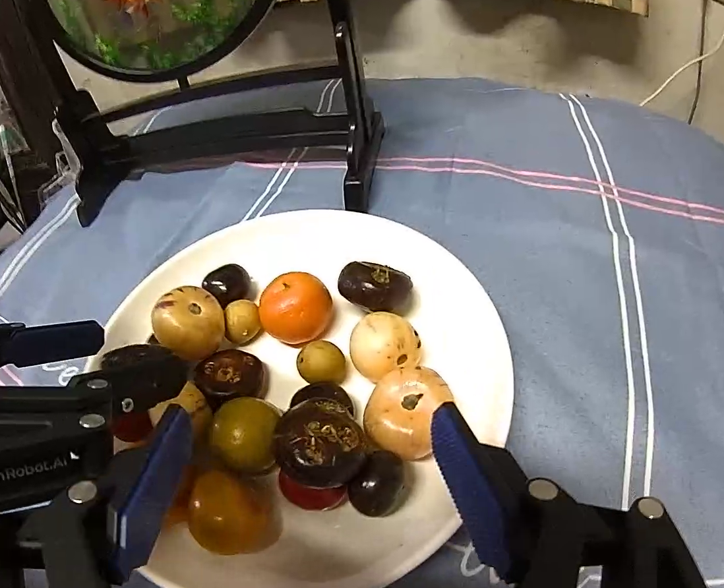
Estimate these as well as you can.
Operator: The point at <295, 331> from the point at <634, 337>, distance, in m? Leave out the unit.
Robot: 0.211
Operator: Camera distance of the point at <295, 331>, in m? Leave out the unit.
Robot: 0.232
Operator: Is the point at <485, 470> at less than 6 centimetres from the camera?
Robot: No
